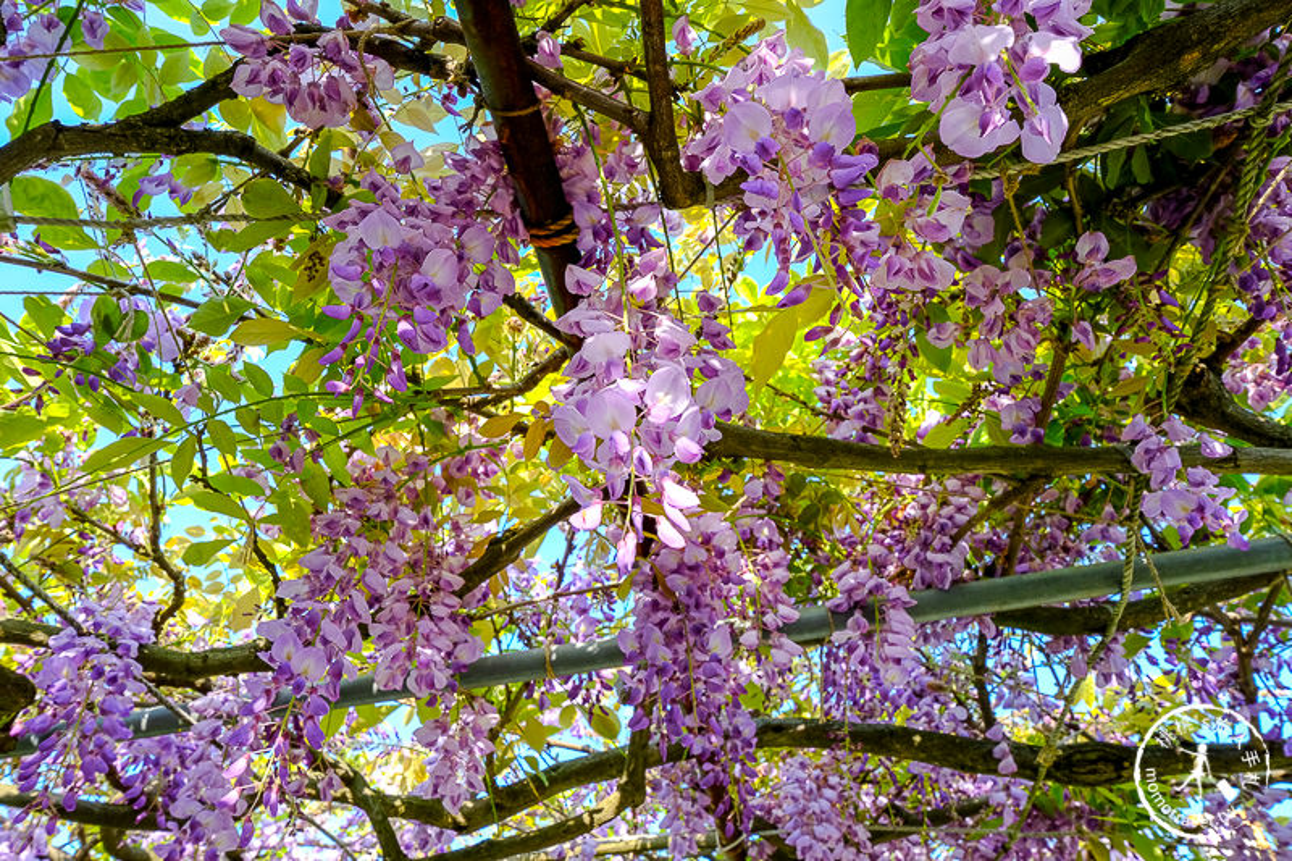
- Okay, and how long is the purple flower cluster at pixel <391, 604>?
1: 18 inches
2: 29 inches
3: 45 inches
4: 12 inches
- 4
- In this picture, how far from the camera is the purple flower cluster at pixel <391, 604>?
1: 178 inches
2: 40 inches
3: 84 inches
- 2
